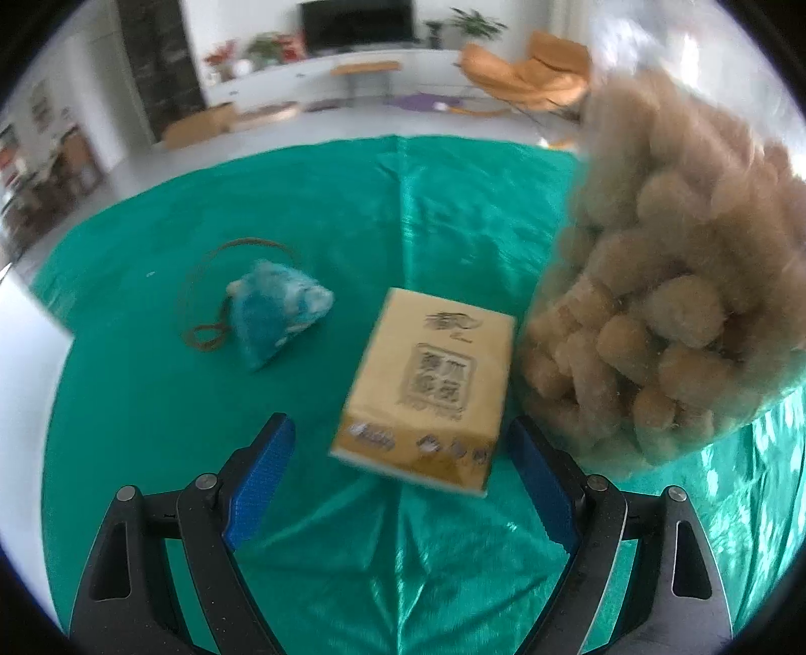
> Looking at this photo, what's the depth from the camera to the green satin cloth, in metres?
roughly 0.092m
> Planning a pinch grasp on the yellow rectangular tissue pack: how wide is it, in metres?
roughly 0.051m
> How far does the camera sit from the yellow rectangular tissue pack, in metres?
roughly 0.098m
